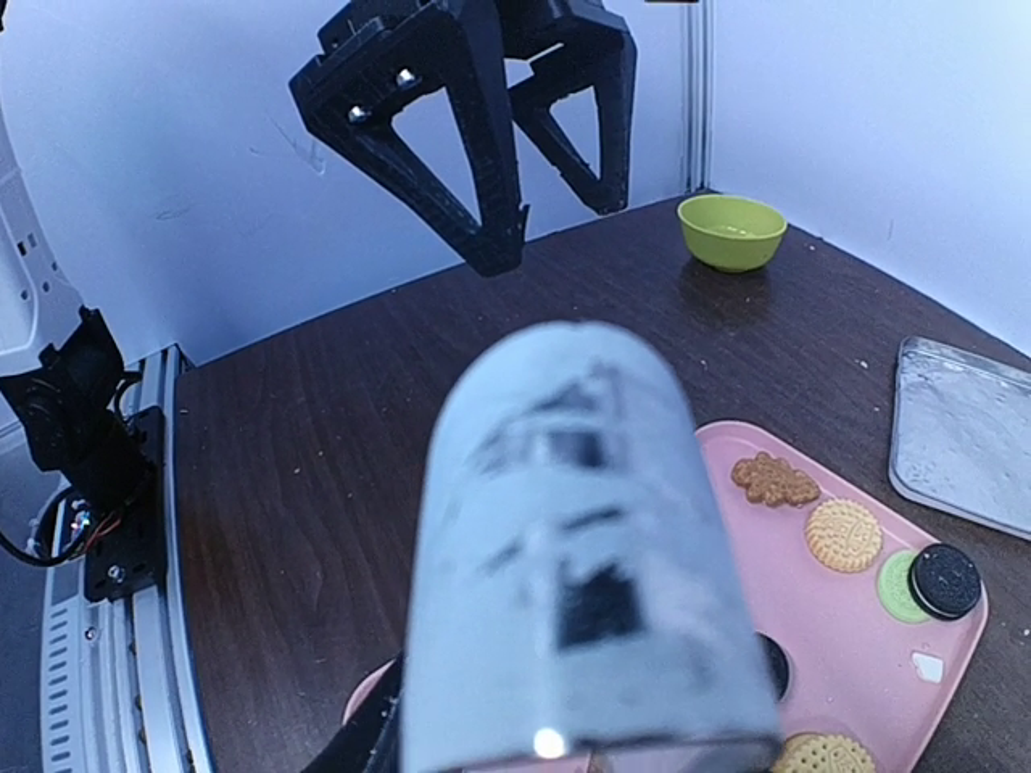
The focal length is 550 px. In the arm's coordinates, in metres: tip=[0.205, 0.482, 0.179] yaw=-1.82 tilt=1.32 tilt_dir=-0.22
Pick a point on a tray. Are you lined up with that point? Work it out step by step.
Tray: pixel (960, 438)
Spot straight below the gripper: below the image
Error right in the image: about 0.308 m
Error up in the image: about 0.184 m
Image right, in the arm's axes = (cos(yaw), sin(yaw)) = (cos(-1.82), sin(-1.82)) = (-0.247, -0.969)
Image up, in the arm's axes = (-sin(yaw), cos(yaw)) = (0.969, -0.247)
Move = error right * image right + error up * image up = 0.308 * (-0.247, -0.969) + 0.184 * (0.969, -0.247) = (0.102, -0.344) m
New position = tip + move = (0.205, 0.482) + (0.102, -0.344) = (0.307, 0.138) m
Distance to move = sqrt(0.102^2 + (-0.344)^2) = 0.359 m
Lined up (within 0.02 m)? 0.359 >= 0.02, so no
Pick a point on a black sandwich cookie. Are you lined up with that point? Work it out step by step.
Black sandwich cookie: pixel (943, 572)
Spot straight below the gripper: below the image
Error right in the image: about 0.212 m
Error up in the image: about 0.075 m
Image right, in the arm's axes = (cos(yaw), sin(yaw)) = (cos(-1.82), sin(-1.82)) = (-0.247, -0.969)
Image up, in the arm's axes = (-sin(yaw), cos(yaw)) = (0.969, -0.247)
Move = error right * image right + error up * image up = 0.212 * (-0.247, -0.969) + 0.075 * (0.969, -0.247) = (0.020, -0.224) m
New position = tip + move = (0.205, 0.482) + (0.020, -0.224) = (0.225, 0.258) m
Distance to move = sqrt(0.020^2 + (-0.224)^2) = 0.225 m
Lined up (within 0.02 m)? 0.225 >= 0.02, so no
